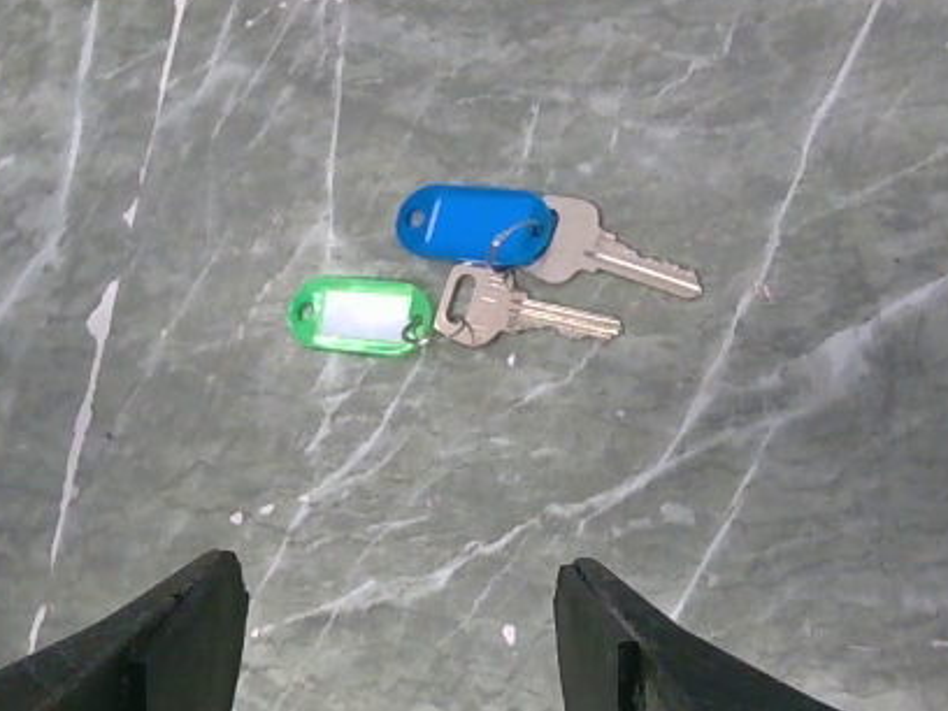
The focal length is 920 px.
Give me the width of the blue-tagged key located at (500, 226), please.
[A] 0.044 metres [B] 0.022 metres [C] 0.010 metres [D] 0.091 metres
[B] 0.022 metres
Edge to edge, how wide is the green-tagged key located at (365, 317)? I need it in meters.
0.023 metres
